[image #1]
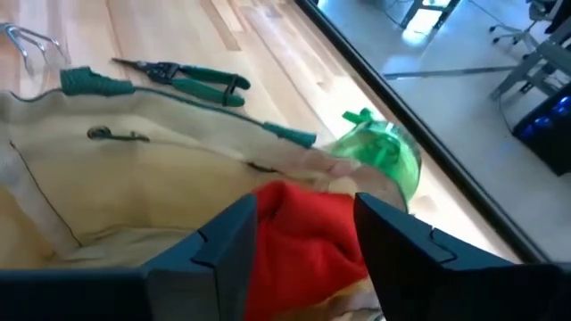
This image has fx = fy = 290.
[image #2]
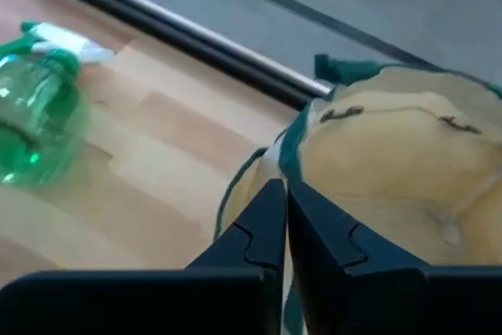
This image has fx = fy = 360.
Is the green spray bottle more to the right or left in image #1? right
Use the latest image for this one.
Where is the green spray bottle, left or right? left
